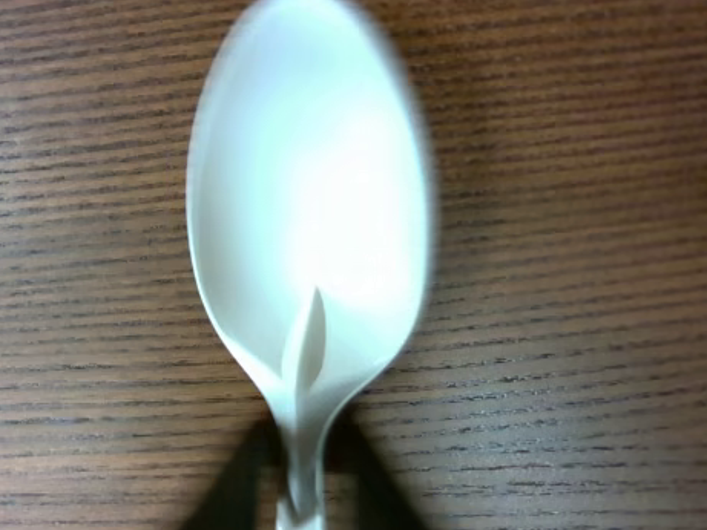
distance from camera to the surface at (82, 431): 4 inches
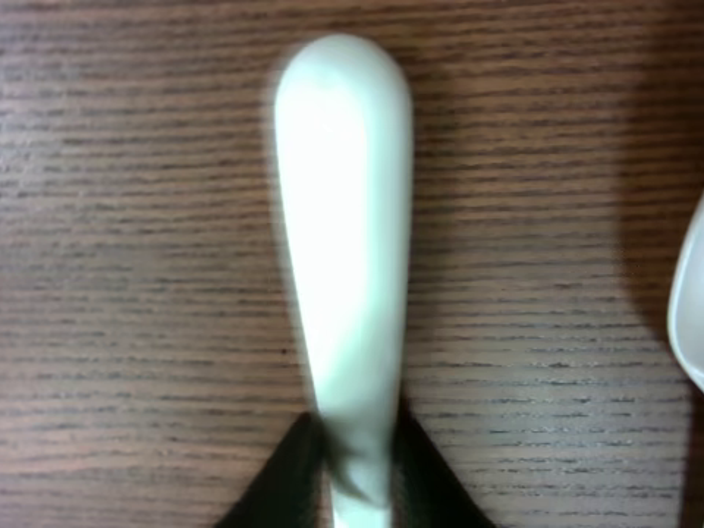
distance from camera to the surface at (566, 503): 4 inches
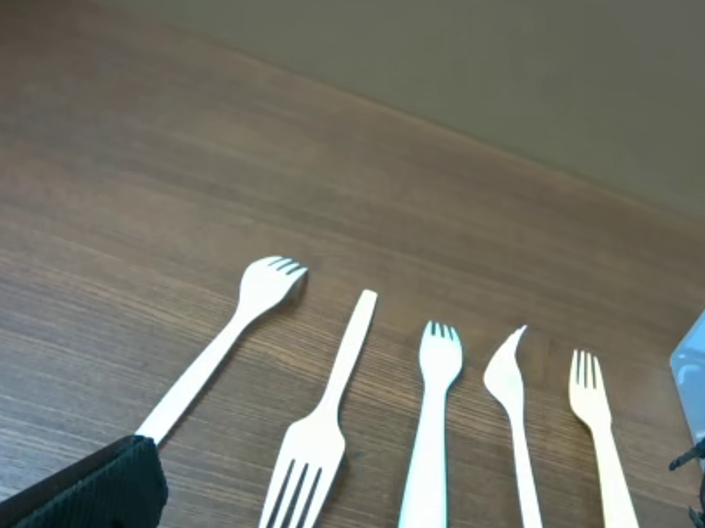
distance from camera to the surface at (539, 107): 22 inches
